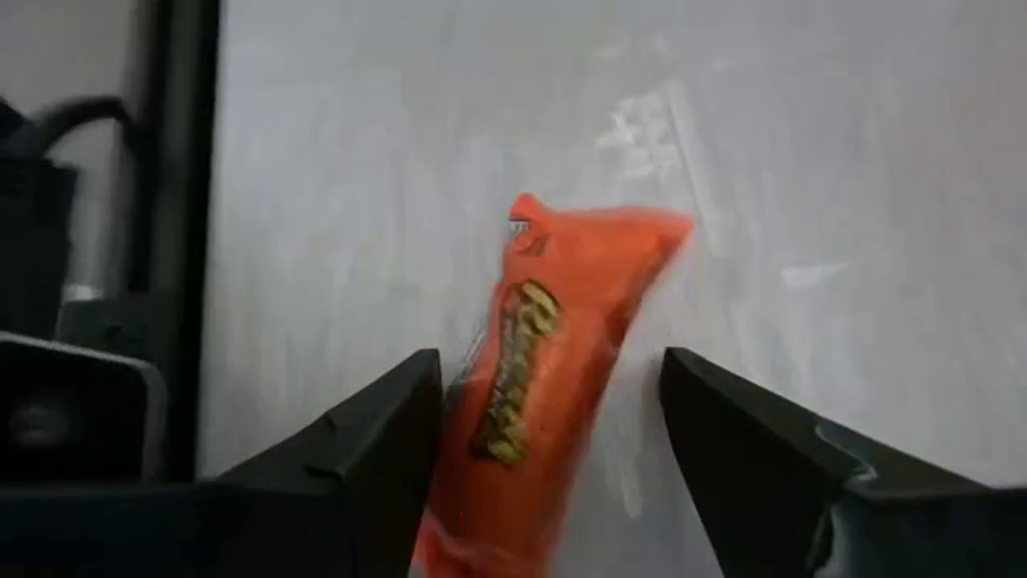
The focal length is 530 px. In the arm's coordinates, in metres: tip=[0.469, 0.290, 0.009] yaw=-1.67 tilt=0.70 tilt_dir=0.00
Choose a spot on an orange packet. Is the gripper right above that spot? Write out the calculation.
Orange packet: at (538, 386)
Spot straight below the gripper: (563, 378)
Gap right in the image ≈ -0.005 m
Gap up in the image ≈ -0.004 m
Image right, in the arm's axes = (cos(yaw), sin(yaw)) = (cos(-1.67), sin(-1.67)) = (-0.099, -0.995)
Image up, in the arm's axes = (-sin(yaw), cos(yaw)) = (0.995, -0.099)
Move = gap right × image right + gap up × image up = -0.005 × (-0.099, -0.995) + (-0.004) × (0.995, -0.099) = (-0.003, 0.005) m
Goal = tip + move = (0.469, 0.290) + (-0.003, 0.005) = (0.466, 0.295) m
Distance to move = √((-0.003)² + 0.005²) = 0.006 m
Lined up (within 0.02 m)? 0.006 < 0.02, so yes
